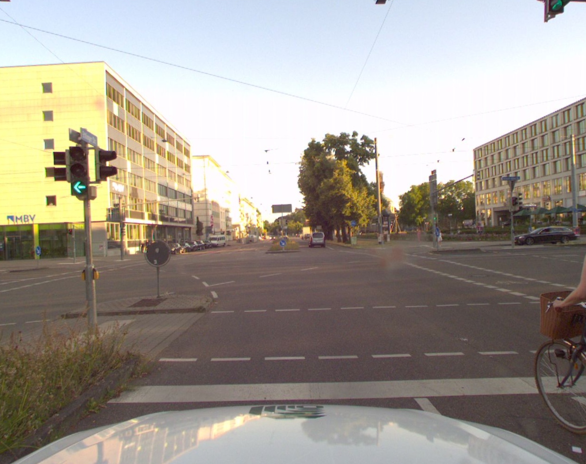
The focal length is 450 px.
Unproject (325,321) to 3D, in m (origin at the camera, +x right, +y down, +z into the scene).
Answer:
(0.57, 1.62, 8.31)

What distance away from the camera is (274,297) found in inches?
463

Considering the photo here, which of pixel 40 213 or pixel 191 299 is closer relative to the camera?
pixel 191 299

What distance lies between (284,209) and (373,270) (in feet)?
93.2

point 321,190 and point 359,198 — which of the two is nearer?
point 359,198

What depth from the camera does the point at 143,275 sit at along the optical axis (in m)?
20.2

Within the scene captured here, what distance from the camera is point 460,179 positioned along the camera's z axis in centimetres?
3749

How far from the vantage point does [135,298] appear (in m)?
11.6

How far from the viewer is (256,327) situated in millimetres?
8020

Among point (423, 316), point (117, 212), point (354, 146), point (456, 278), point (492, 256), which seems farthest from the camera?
point (354, 146)

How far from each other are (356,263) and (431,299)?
11.0 meters

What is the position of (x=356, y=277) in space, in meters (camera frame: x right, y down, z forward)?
(2.22, 1.59, 16.14)

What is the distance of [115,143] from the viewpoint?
56.3 metres

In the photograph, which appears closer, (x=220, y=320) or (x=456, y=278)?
(x=220, y=320)

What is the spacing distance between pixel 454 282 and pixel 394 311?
525 cm

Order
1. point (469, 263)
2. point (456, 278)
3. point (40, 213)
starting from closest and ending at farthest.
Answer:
point (456, 278) → point (469, 263) → point (40, 213)

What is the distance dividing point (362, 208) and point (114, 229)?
31.9 metres

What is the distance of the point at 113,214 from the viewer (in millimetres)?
45920

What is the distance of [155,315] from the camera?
935 centimetres

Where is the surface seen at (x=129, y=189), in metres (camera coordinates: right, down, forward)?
(-21.94, -5.64, 60.26)

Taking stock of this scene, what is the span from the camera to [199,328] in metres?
7.92

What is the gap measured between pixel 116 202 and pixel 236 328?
5287 centimetres

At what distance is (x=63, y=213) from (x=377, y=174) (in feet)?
121
